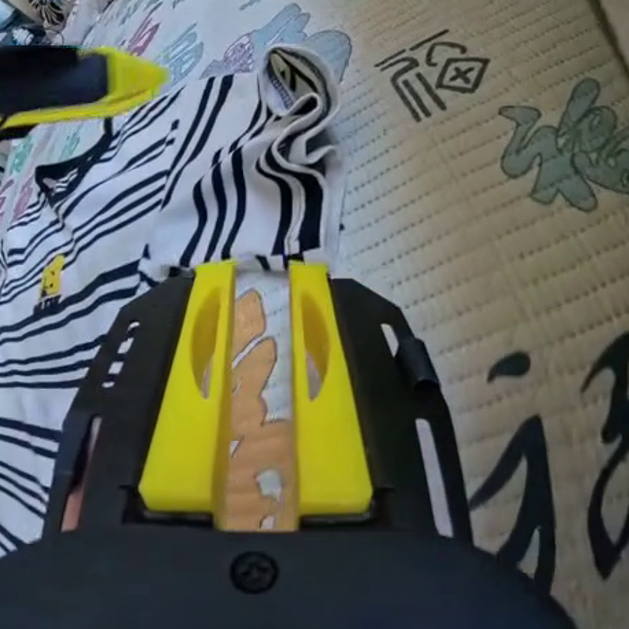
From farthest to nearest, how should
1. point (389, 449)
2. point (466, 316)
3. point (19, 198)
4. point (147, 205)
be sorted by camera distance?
1. point (19, 198)
2. point (147, 205)
3. point (466, 316)
4. point (389, 449)

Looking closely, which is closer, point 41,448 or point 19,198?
point 41,448

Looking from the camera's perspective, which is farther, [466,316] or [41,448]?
[41,448]

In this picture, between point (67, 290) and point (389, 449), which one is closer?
point (389, 449)

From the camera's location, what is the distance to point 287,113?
0.26m

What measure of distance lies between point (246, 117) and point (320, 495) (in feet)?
1.06

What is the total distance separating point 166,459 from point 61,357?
0.39 meters

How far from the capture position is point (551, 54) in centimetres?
18.8

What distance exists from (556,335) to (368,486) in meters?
0.14

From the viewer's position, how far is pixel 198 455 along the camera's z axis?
0.221 ft

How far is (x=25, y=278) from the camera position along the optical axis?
0.51 m

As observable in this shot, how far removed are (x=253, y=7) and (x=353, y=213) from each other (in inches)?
13.74

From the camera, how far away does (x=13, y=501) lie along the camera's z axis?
0.36 metres

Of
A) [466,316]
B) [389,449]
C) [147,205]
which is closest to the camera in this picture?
[389,449]

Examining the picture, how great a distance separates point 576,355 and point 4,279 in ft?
2.69

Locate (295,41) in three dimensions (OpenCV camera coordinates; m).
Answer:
(-0.011, -0.254, 0.309)

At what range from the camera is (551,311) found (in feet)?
0.54

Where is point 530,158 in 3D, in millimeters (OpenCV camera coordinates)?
(120, -81, 184)

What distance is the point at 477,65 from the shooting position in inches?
8.38

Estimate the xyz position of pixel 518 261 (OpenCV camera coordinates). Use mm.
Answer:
(100, -24, 177)

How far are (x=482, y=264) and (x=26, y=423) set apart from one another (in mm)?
504

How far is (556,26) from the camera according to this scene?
189 millimetres

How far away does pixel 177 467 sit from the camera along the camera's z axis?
0.214ft
